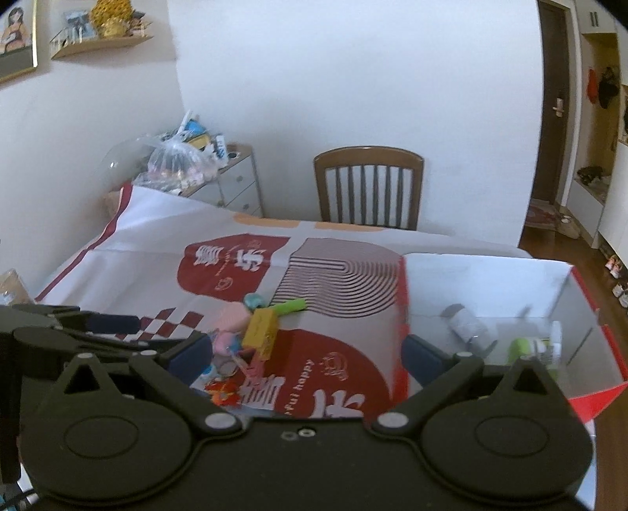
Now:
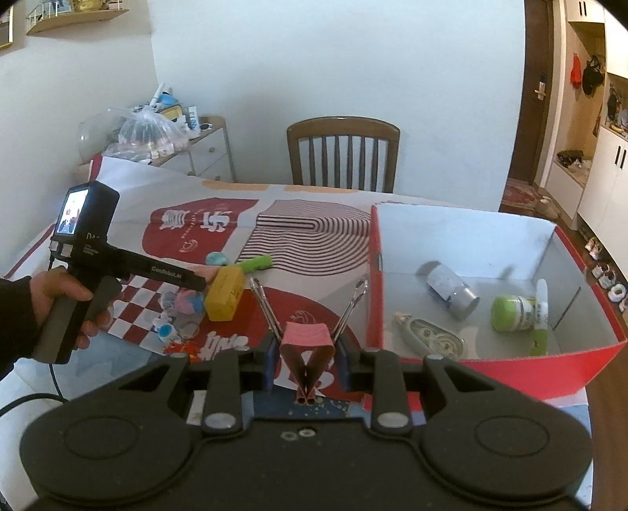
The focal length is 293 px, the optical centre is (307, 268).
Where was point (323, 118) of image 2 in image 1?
[349, 148]
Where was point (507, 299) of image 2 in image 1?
[522, 342]
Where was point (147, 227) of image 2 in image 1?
[181, 261]
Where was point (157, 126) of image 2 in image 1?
[186, 156]
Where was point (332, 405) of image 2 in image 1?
hidden
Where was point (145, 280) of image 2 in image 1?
[183, 316]
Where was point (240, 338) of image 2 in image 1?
[277, 378]
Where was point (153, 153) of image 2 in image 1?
[183, 183]
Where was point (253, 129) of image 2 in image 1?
[280, 158]
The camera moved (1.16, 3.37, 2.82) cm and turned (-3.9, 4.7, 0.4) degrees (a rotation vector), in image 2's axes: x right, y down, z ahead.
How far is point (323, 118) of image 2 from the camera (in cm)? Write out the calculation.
Same point in image 1: (349, 148)
Lens distortion: too large to triangulate
Depth by eye ≈ 105.9 cm
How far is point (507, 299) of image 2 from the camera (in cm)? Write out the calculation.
Same point in image 1: (522, 342)
Lens distortion: too large to triangulate
Depth by eye ≈ 29.4 cm
